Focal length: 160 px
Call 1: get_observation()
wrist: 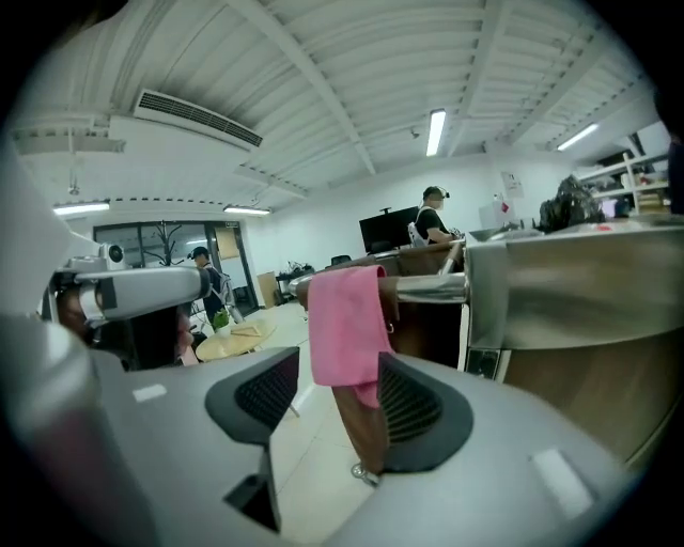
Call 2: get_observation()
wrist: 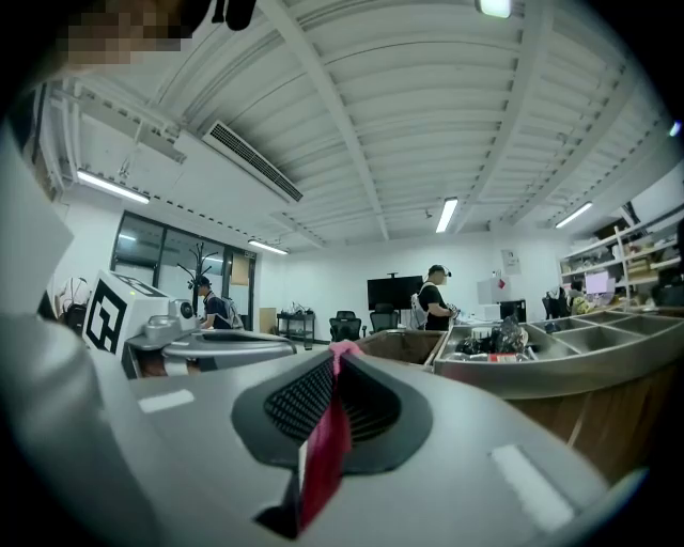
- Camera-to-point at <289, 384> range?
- about 49 millimeters
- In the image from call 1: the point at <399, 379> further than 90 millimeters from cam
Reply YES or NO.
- NO
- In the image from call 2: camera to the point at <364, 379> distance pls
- about 61 millimeters
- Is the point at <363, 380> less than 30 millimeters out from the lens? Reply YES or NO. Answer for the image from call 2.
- NO
